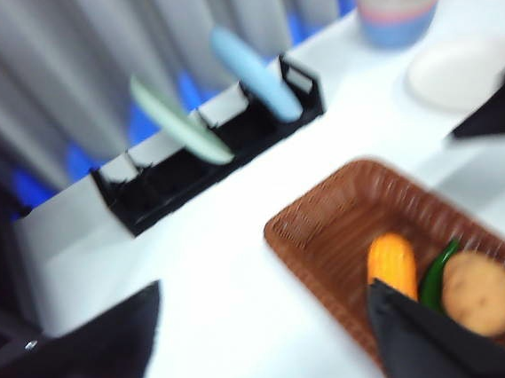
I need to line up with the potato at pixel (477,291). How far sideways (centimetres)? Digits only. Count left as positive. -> -21.1
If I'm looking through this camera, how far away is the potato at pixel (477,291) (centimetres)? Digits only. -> 40.2
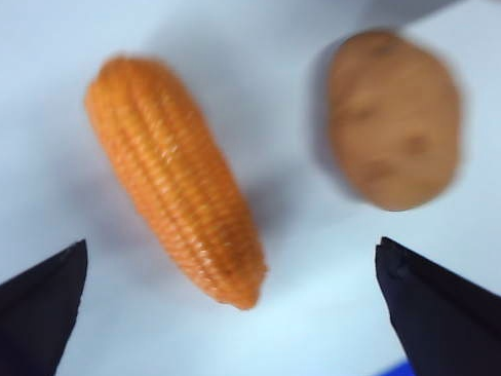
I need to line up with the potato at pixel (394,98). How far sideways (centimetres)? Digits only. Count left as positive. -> -7.7
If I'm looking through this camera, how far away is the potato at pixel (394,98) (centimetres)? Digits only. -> 22.1
